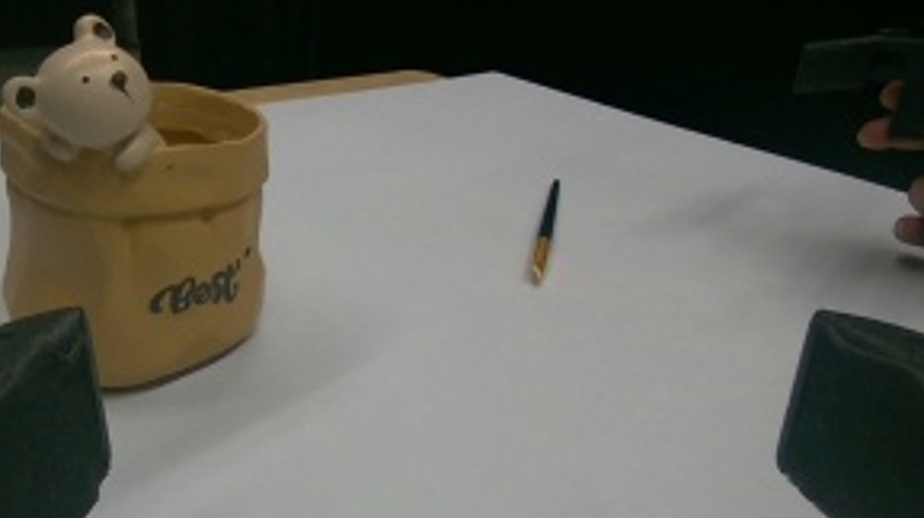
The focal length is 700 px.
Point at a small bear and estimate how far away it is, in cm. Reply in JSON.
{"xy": [84, 97], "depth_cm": 16.4}
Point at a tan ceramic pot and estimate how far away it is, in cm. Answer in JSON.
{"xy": [132, 247], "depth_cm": 19.6}
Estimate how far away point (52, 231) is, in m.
0.19
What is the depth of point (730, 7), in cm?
89.7
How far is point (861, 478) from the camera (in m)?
0.07
